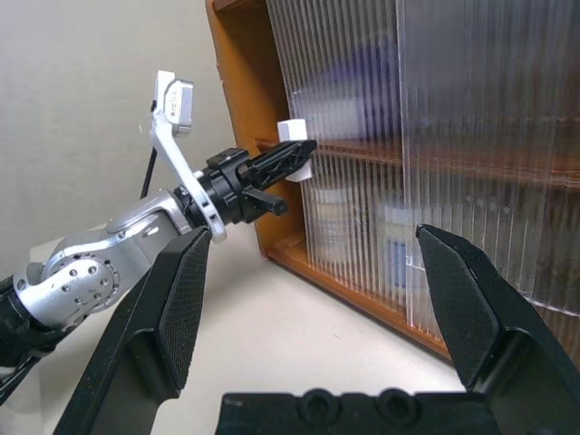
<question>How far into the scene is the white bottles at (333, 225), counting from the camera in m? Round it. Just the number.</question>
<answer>0.34</answer>
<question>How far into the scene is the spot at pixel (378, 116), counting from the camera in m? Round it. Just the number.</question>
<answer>0.25</answer>
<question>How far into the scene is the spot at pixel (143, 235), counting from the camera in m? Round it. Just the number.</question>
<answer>0.25</answer>
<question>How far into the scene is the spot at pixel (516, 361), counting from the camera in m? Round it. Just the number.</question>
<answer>0.07</answer>
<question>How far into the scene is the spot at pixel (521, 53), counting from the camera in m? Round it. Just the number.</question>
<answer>0.17</answer>
